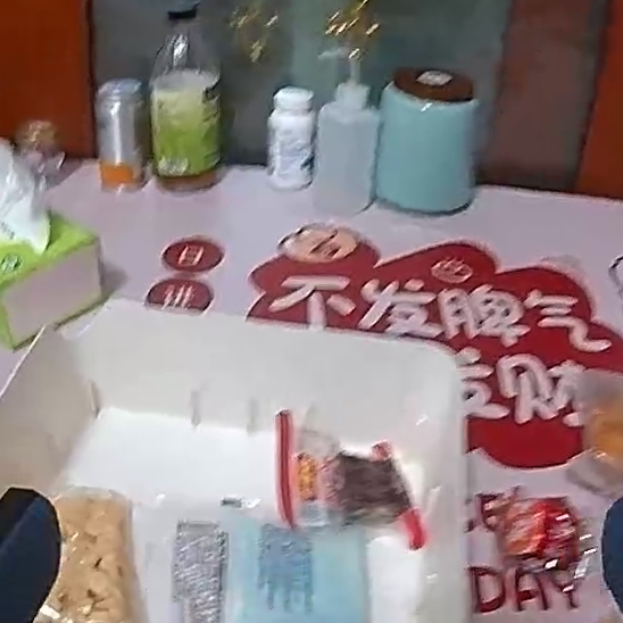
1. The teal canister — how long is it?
5.5 in.
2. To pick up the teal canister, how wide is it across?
3.7 in.
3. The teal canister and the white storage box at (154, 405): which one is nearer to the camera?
The white storage box.
